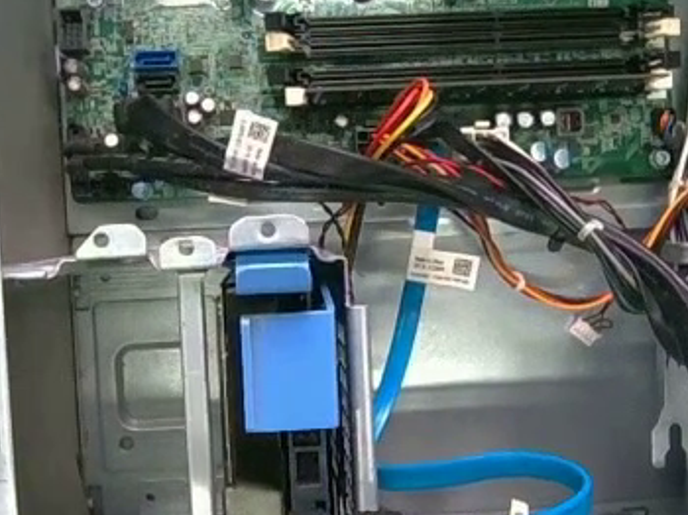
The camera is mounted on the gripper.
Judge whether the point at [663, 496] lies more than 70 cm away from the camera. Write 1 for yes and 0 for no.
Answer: 0
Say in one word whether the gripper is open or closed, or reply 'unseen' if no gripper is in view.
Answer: Unseen
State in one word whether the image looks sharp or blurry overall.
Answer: Blurry
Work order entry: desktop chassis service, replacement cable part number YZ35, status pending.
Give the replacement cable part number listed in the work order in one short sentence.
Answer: The replacement cable part number is YZ35.
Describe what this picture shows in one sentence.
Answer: The inside of an open computer case, with a green circuit board at the top, bundles of black and coloured cables across the middle, and a metal bay with blue plastic parts below.
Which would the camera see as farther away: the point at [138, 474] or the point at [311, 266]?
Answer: The point at [138, 474] lies farther out.
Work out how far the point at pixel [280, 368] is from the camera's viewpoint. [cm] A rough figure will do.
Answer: The depth is 17 cm.
